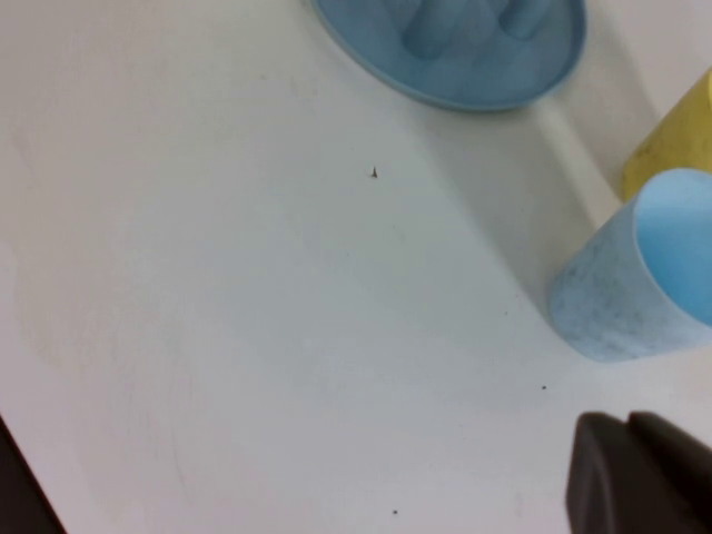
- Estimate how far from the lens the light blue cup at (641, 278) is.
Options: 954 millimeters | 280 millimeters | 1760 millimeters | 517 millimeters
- 280 millimeters
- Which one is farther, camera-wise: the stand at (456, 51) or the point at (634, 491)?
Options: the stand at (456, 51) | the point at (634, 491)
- the stand at (456, 51)
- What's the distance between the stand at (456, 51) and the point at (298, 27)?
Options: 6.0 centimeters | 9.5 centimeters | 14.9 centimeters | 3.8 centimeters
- 9.5 centimeters
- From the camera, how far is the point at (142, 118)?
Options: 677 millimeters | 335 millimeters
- 335 millimeters
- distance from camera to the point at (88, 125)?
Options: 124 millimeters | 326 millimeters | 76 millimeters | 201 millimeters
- 326 millimeters
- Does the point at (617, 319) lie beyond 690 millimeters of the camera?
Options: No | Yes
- No
